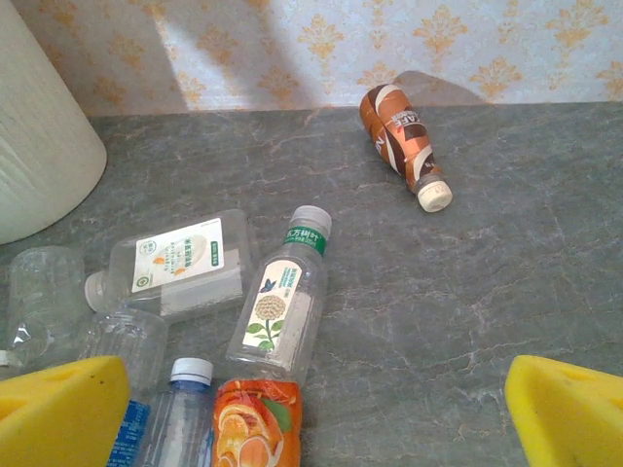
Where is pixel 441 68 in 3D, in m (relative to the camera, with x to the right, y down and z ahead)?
(0.159, -0.204, 0.476)

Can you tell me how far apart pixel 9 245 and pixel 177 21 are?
35.6 cm

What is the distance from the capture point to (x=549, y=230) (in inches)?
14.60

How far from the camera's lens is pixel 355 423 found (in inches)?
11.55

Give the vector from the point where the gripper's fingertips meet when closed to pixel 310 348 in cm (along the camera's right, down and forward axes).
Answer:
(-0.5, 6.3, 22.0)

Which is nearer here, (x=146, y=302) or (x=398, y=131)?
(x=146, y=302)

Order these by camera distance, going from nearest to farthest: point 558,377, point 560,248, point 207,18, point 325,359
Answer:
point 558,377, point 325,359, point 560,248, point 207,18

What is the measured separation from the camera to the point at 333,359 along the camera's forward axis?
327 millimetres

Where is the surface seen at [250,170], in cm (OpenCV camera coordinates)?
(-8.3, -7.6, 48.8)

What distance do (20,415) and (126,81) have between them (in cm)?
62.6

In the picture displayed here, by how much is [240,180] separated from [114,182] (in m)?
0.185

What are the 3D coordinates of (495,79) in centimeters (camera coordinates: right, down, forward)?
(22.6, -18.9, 47.3)

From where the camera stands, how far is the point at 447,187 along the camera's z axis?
387mm

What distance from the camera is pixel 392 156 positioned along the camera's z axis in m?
0.418

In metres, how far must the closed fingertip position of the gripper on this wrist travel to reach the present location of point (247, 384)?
0.190

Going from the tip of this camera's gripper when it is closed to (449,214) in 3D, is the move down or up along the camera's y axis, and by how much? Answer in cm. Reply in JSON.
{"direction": "up", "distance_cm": 5.2}

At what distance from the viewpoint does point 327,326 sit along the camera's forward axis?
34.5cm

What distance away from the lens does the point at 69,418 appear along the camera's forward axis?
0.073 m

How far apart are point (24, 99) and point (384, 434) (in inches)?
19.05

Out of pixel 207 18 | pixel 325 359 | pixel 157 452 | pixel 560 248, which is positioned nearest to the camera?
pixel 157 452

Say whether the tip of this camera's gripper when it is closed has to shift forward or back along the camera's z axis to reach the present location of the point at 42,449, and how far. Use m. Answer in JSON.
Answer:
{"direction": "back", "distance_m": 0.027}

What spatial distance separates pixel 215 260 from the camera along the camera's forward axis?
343 mm

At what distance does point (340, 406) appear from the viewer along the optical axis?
0.303 metres

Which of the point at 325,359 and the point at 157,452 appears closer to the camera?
the point at 157,452

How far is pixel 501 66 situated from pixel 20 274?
57.2cm

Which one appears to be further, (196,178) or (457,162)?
(196,178)

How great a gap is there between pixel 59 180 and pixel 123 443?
33.9cm
